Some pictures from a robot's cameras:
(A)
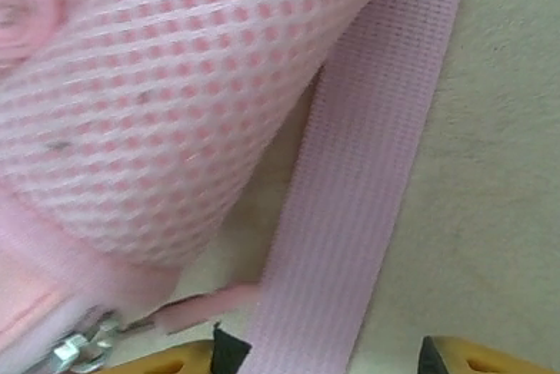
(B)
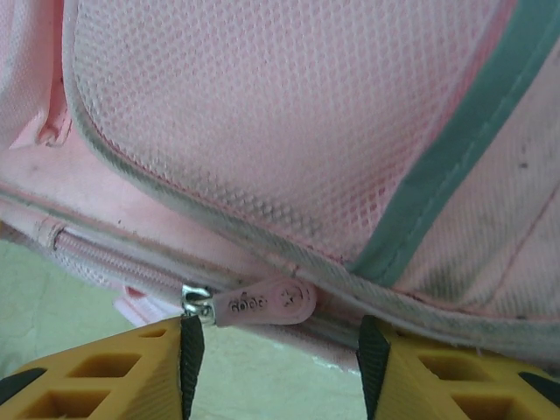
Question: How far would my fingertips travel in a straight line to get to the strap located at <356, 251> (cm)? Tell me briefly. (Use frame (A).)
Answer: Estimated at 3.5 cm.

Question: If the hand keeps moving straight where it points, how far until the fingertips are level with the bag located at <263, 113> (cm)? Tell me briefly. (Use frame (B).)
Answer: Something like 0.8 cm.

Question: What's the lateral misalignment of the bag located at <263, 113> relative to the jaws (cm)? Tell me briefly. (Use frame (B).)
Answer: Roughly 0.4 cm to the left.

